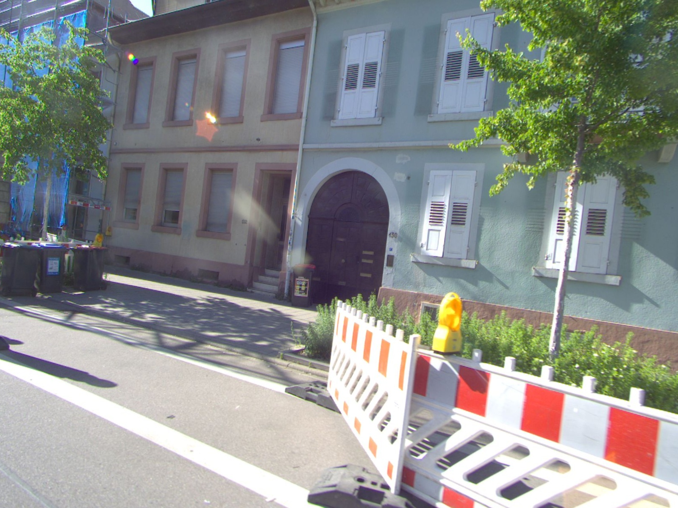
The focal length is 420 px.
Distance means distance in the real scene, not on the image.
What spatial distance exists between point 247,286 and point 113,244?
673 centimetres

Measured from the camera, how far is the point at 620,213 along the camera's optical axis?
26.9 feet

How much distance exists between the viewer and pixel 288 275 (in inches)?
462

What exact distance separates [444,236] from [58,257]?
8.80 metres

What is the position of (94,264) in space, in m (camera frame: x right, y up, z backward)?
(-5.85, -0.25, -10.09)

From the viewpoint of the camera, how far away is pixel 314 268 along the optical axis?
10.9m

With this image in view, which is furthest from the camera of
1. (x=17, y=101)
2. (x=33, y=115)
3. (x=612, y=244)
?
(x=33, y=115)

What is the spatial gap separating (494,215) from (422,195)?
1.77 metres

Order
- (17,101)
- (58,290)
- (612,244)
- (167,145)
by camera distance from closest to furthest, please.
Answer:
1. (612,244)
2. (58,290)
3. (17,101)
4. (167,145)

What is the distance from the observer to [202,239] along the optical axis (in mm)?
13649

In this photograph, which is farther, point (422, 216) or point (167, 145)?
point (167, 145)

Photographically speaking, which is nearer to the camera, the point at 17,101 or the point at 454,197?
the point at 454,197

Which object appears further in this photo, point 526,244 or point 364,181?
point 364,181

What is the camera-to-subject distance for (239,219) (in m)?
12.9

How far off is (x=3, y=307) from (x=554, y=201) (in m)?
10.9

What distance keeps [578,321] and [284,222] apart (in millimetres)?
8636

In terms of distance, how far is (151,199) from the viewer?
1502 cm

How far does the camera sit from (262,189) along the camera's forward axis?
42.1 feet

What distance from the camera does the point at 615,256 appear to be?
8.17 m

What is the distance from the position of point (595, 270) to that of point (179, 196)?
12598mm

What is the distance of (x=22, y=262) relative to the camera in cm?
871

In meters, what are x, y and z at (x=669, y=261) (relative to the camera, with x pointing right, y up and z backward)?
(6.19, -0.13, -7.75)

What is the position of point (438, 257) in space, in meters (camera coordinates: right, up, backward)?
(2.36, -0.07, -9.82)
